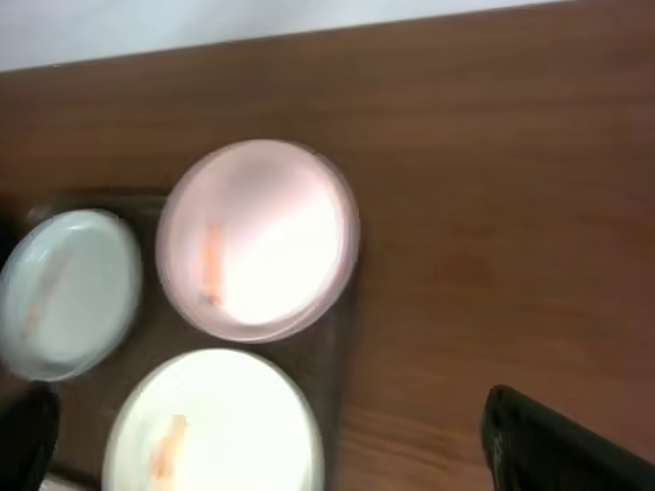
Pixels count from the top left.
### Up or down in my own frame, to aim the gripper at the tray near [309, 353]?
down

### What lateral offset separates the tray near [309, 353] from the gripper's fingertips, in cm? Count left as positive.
-3.5

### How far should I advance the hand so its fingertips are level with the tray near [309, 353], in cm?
24.1

